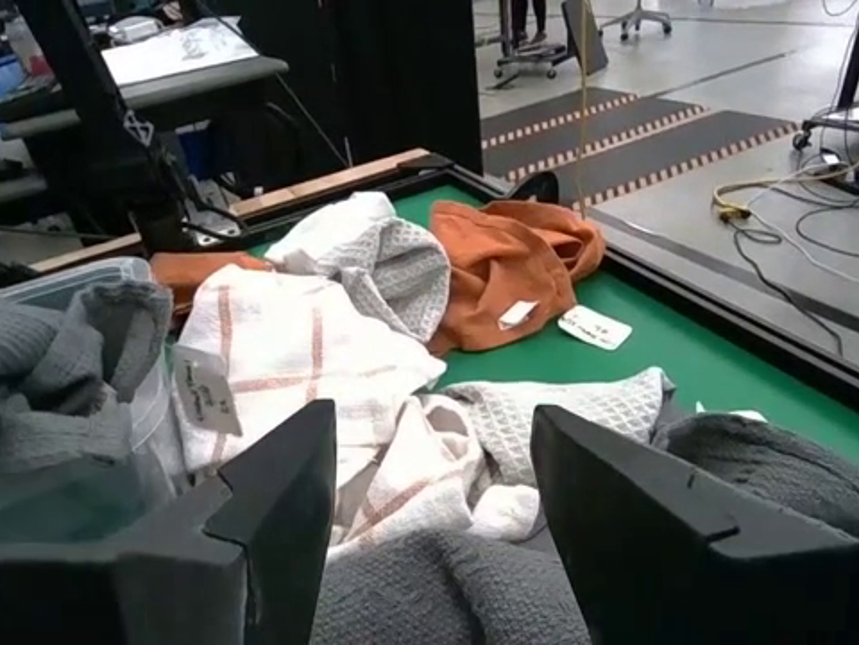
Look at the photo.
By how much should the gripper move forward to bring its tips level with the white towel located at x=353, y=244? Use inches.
approximately 14.2 inches
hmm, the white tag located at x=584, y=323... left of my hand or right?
right
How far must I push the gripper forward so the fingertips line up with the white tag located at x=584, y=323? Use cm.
approximately 34.3 centimeters
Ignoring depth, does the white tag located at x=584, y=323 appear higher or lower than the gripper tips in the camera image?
higher
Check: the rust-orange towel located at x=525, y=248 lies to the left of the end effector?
no
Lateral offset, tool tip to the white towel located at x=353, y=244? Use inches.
left 1.4 inches
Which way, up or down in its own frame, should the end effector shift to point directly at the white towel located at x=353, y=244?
down
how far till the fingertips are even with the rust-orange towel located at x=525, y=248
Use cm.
approximately 38.2 centimeters
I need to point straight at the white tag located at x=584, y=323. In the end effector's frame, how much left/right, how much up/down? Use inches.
right 5.9 inches, down 4.2 inches
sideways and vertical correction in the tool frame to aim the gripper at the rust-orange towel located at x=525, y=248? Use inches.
right 4.2 inches, down 2.2 inches
